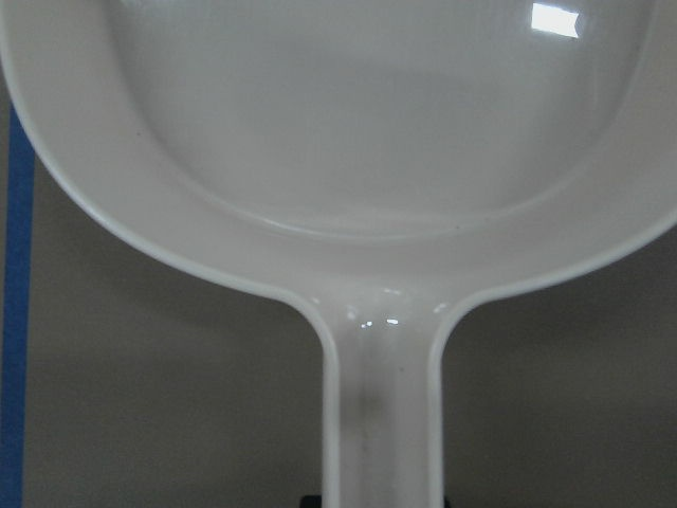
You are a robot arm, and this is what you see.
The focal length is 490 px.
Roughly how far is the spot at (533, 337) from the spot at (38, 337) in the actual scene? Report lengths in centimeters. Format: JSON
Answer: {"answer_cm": 19.7}
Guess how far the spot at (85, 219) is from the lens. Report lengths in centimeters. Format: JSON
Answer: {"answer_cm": 19.0}
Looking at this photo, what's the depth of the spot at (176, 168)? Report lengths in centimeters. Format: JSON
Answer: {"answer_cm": 18.0}
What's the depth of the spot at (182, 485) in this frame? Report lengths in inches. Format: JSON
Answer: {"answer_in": 8.0}
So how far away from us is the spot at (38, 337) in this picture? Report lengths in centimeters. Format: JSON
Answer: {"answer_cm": 19.7}
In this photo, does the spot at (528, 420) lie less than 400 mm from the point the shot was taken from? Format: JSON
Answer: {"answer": true}
